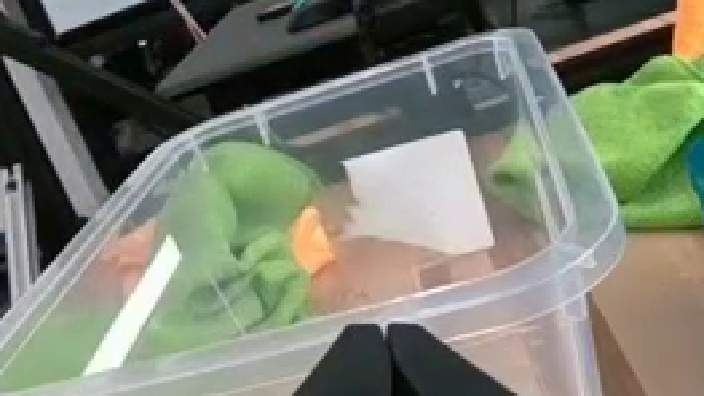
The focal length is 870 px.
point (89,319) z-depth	0.31 m
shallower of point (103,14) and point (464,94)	point (464,94)
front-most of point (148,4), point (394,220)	point (394,220)
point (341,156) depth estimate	0.43 m
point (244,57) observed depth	1.18 m
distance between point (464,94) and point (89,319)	0.20 m
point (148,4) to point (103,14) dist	0.19 m
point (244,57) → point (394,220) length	0.79 m
